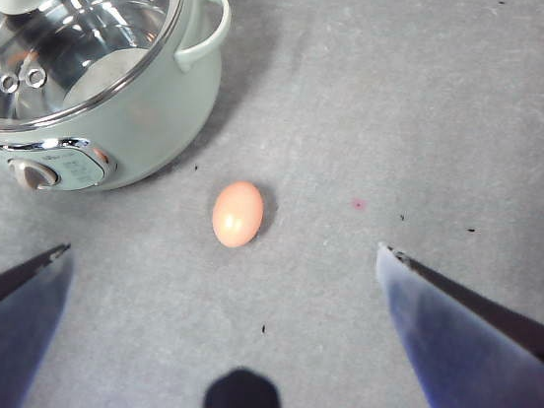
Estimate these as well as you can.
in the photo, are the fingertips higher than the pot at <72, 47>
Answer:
No.
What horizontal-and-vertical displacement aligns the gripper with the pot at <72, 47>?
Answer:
I'd say 17 centimeters left and 2 centimeters up.
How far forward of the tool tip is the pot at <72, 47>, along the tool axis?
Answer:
Roughly 37 centimeters ahead of the tips.
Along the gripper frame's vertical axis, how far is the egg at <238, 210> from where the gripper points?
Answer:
It's 9 centimeters down in the gripper's frame.
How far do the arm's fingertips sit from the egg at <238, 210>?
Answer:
Roughly 24 centimeters.
